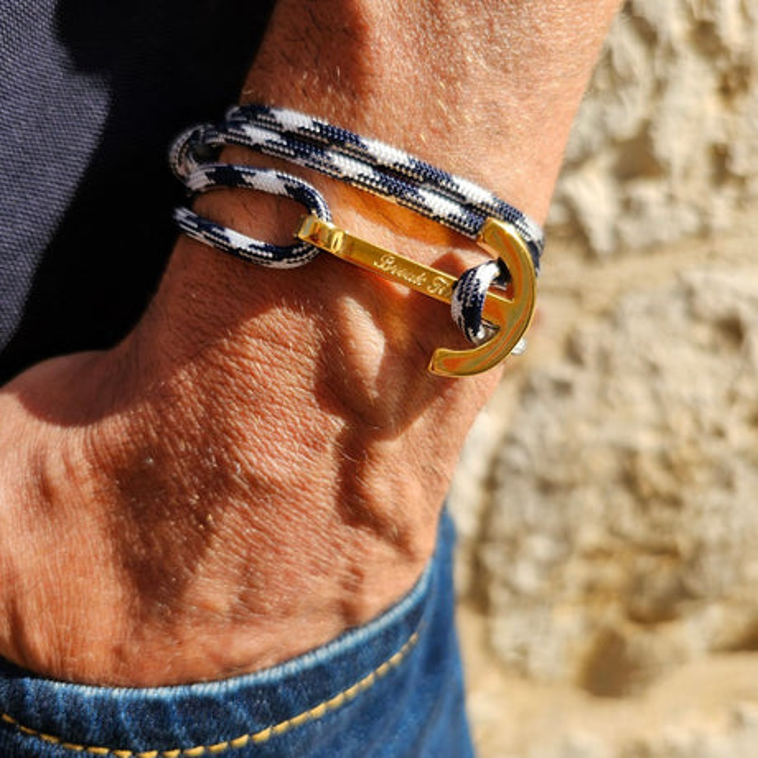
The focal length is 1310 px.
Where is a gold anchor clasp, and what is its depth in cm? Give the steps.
Position in the image: (444, 284)
Edges: (300, 226), (529, 320)
Span in pixels = √((529 - 300)² + (320 - 226)²) = 248 px
Actual span ≈ 3.7 cm
Distance from the camera = focal length × actual span / span in pixels = 1310 × 3.7 / 248 = 19.5 cm
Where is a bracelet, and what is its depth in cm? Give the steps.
Position in the image: (388, 185)
Edges: (187, 132), (533, 297)
Span in pixels = √((533 - 187)² + (297 - 132)²) = 383 px
Actual span ≈ 5.8 cm
Distance from the camera = focal length × actual span / span in pixels = 1310 × 5.8 / 383 = 19.8 cm
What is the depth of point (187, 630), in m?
0.21
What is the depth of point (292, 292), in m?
0.20
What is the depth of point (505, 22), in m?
0.20
